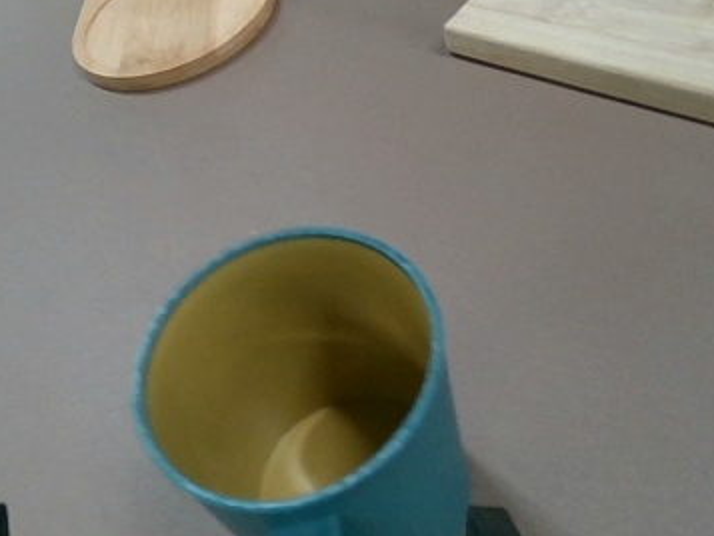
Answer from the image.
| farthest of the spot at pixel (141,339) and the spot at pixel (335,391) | The spot at pixel (141,339) |
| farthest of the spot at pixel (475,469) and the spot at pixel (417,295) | The spot at pixel (475,469) |
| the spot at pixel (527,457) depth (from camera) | 26.6 cm |
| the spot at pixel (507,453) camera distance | 26.8 cm |
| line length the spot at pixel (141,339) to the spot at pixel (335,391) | 10.4 cm |
